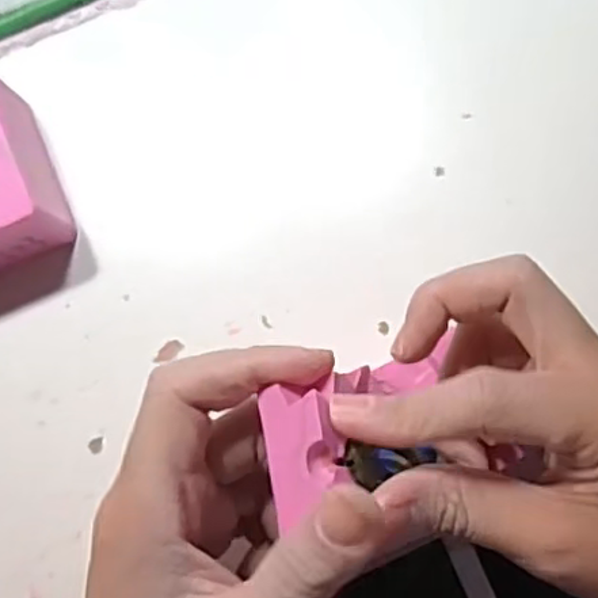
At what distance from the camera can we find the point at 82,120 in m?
0.343

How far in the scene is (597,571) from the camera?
0.707 feet

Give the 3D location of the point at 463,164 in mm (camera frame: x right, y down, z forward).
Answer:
(72, -58, 330)

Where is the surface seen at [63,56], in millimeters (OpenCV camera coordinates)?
(-94, -101, 348)

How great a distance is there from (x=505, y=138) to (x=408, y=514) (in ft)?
0.590

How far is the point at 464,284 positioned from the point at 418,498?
0.065 metres

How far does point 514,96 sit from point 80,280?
7.71 inches

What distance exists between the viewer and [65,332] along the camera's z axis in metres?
0.328

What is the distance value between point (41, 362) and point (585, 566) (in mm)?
219

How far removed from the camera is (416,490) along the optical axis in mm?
221

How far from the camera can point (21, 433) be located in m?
0.323

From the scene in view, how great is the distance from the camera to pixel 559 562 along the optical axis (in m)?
0.218

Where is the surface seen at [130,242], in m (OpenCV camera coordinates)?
(-0.065, -0.023, 0.336)

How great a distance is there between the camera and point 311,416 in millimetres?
219

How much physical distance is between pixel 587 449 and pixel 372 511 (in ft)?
0.214

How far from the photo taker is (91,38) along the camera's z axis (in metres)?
0.350

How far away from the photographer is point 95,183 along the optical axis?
0.339 metres

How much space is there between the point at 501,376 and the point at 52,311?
193 millimetres
